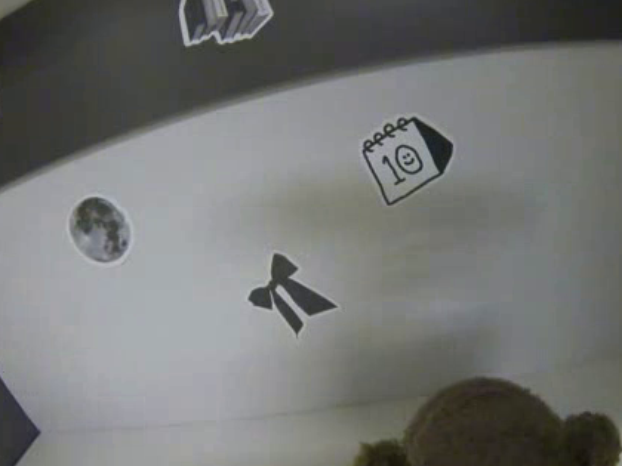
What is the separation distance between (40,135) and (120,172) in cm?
6.3

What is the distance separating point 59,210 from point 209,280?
0.10 m

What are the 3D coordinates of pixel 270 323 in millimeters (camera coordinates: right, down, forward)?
(-24, 57, 262)

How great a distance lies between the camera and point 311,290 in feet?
0.83

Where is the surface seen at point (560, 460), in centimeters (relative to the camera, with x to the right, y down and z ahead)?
(6.7, 6.9, 10.2)

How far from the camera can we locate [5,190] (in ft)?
0.84

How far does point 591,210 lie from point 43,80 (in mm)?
316

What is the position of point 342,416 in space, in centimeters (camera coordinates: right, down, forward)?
(1.7, 12.5, 26.7)

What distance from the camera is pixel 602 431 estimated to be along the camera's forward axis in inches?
3.93

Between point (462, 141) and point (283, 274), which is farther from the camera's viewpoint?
point (283, 274)

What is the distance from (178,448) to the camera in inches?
10.61

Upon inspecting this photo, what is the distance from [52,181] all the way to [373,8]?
203 millimetres

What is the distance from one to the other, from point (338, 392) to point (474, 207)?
148 mm

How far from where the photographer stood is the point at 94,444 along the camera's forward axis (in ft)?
0.96

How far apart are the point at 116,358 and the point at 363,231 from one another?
0.19 meters

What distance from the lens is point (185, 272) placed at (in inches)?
10.21

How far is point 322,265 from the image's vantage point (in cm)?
24.8

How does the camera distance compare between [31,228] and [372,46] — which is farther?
[31,228]

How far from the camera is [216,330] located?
0.880 ft

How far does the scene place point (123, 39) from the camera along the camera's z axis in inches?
8.79
